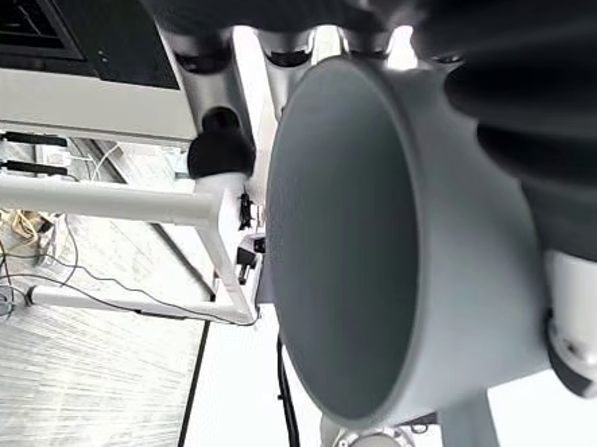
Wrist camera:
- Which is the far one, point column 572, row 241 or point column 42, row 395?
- point column 42, row 395
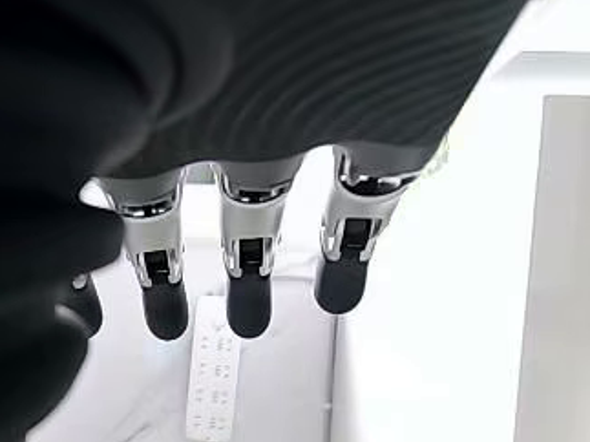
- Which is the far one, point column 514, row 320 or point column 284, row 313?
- point column 284, row 313
